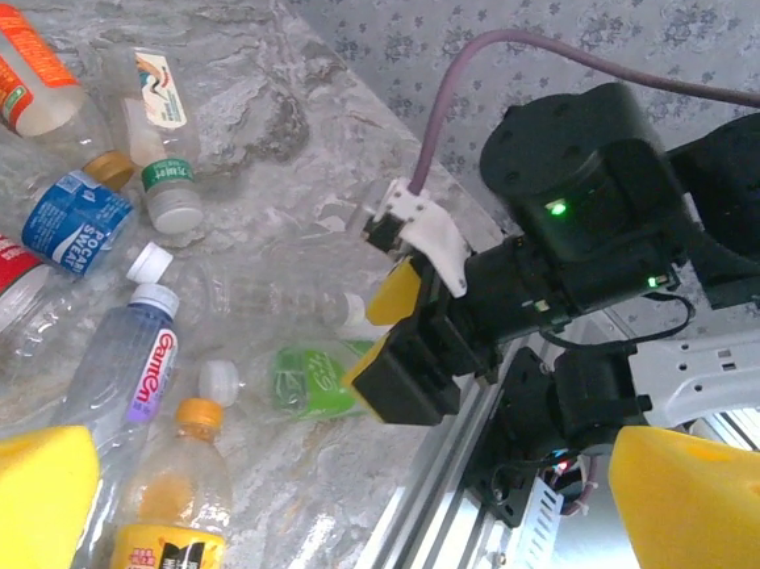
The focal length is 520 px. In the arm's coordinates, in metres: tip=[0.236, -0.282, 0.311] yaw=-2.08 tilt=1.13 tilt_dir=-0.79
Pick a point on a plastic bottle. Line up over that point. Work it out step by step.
Plastic bottle: pixel (174, 511)
Spot straight below the gripper: (109, 561)
Error right in the image ≈ 0.025 m
Error up in the image ≈ 0.024 m
Image right, in the arm's axes = (cos(yaw), sin(yaw)) = (cos(-2.08), sin(-2.08)) = (-0.487, -0.873)
Image up, in the arm's axes = (-sin(yaw), cos(yaw)) = (0.873, -0.487)
Move = error right × image right + error up × image up = 0.025 × (-0.487, -0.873) + 0.024 × (0.873, -0.487) = (0.009, -0.034) m
Target = tip + move = (0.236, -0.282) + (0.009, -0.034) = (0.245, -0.316) m
Length of the move = √(0.009² + (-0.034)²) = 0.035 m
Lined up before moving (within 0.02 m)? 0.035 ≥ 0.02, so no
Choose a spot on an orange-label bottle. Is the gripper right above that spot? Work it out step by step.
Orange-label bottle: pixel (147, 551)
Spot straight below the gripper: (109, 561)
Error right in the image ≈ 0.016 m
Error up in the image ≈ 0.004 m
Image right, in the arm's axes = (cos(yaw), sin(yaw)) = (cos(-2.08), sin(-2.08)) = (-0.487, -0.873)
Image up, in the arm's axes = (-sin(yaw), cos(yaw)) = (0.873, -0.487)
Move = error right × image right + error up × image up = 0.016 × (-0.487, -0.873) + 0.004 × (0.873, -0.487) = (-0.004, -0.016) m
Target = tip + move = (0.236, -0.282) + (-0.004, -0.016) = (0.232, -0.298) m
Length of the move = √((-0.004)² + (-0.016)²) = 0.016 m
Lined up (within 0.02 m)? 0.016 < 0.02, so yes
